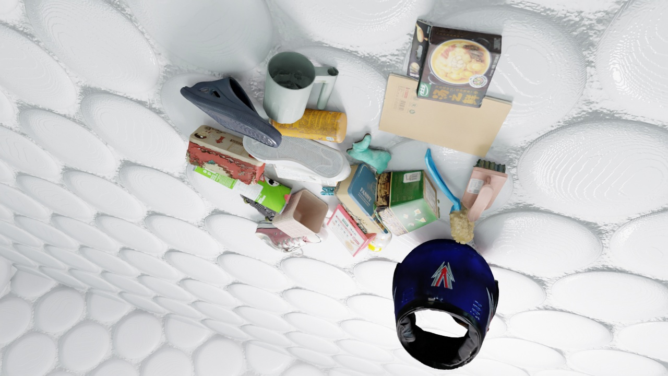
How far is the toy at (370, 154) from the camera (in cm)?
97.5
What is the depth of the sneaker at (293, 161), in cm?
100.7
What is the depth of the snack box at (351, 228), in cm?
117.9
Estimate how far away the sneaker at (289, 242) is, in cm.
135.0
